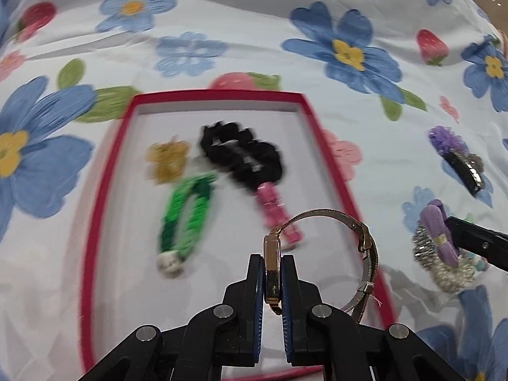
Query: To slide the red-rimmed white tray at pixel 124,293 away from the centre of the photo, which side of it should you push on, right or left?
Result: right
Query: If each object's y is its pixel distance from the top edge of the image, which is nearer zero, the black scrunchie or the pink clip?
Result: the black scrunchie
